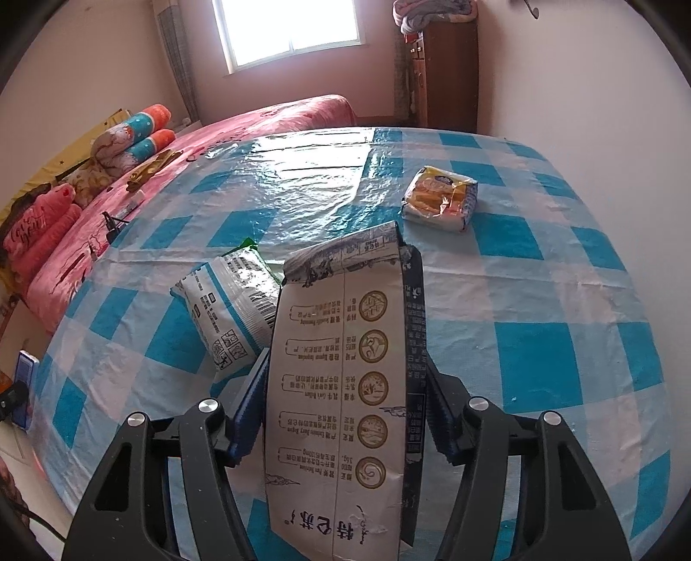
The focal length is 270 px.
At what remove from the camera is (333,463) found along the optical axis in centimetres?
7.2

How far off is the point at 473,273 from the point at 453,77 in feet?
4.99

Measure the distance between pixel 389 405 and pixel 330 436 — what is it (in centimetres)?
2.2

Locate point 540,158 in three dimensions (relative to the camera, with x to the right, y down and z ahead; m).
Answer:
(0.291, -0.193, 0.291)

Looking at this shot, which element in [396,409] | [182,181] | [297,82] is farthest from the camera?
[297,82]

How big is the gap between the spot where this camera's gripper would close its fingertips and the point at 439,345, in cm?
4.8

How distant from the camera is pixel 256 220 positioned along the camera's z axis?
23.2 centimetres

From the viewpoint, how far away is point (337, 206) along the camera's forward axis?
229 mm

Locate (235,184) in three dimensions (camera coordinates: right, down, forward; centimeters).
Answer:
(-14.0, -12.7, 29.5)

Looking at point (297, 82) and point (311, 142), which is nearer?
point (311, 142)

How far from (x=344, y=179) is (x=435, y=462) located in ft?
0.85

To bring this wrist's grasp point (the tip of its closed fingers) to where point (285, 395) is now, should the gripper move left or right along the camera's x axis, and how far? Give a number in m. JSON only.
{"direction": "left", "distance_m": 0.024}

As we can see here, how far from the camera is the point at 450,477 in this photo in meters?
0.09

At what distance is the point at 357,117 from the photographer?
2.25m

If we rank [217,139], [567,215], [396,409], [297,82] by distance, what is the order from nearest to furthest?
1. [396,409]
2. [567,215]
3. [217,139]
4. [297,82]

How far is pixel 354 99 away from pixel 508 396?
2.73 metres

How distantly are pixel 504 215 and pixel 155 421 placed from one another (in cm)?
26.9

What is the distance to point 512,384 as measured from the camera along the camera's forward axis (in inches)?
4.43

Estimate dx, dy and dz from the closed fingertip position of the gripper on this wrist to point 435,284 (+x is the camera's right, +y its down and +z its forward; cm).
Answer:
(5.4, -3.7, 3.2)

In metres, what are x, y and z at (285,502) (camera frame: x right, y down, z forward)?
(-0.021, 0.075, 0.067)

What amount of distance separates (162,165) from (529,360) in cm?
136.2

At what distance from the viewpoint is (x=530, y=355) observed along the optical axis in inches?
4.74

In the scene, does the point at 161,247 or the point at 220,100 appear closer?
the point at 161,247

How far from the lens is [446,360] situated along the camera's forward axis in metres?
0.13

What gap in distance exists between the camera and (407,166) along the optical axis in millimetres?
273

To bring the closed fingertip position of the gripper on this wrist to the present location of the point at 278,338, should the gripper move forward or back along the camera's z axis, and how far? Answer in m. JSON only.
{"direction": "back", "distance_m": 0.027}

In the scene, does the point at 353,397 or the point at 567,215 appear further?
the point at 567,215
